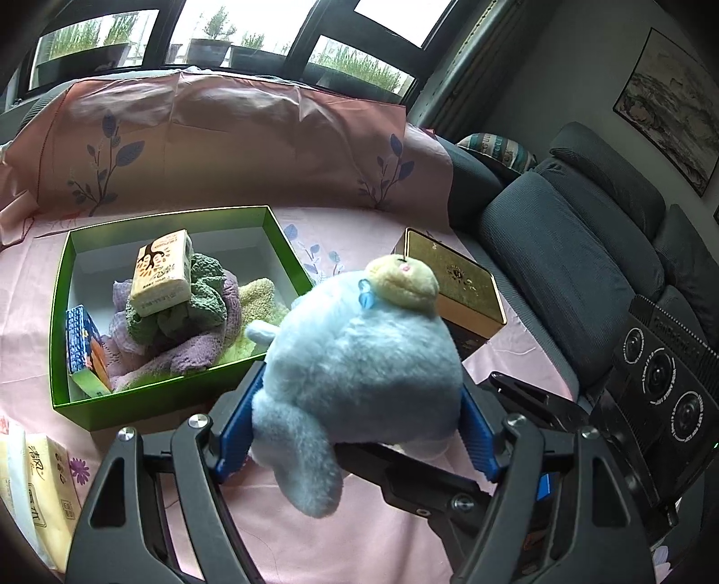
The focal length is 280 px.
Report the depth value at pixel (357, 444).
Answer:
around 3.3 in
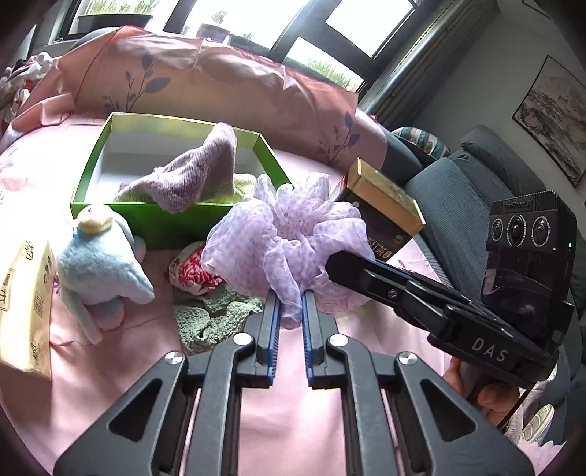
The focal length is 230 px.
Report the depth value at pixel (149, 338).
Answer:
around 6.1 in
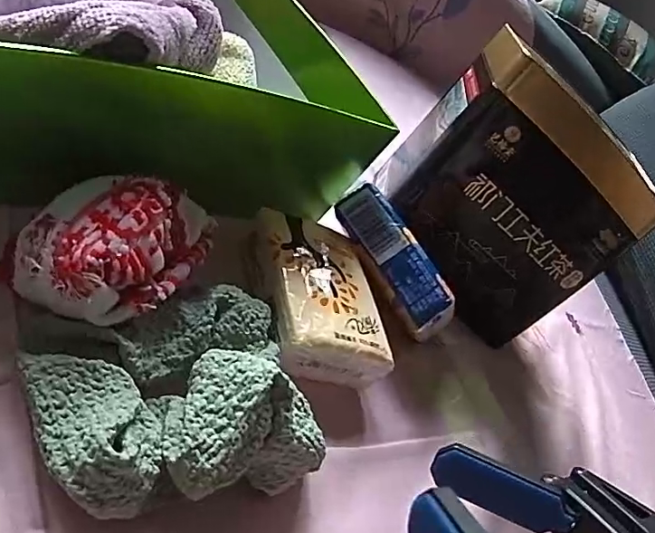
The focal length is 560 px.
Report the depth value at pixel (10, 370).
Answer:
around 5.7 in
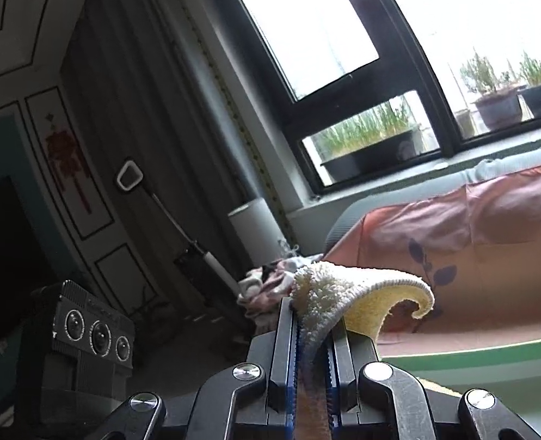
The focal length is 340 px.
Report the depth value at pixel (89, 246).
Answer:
around 86.7 in
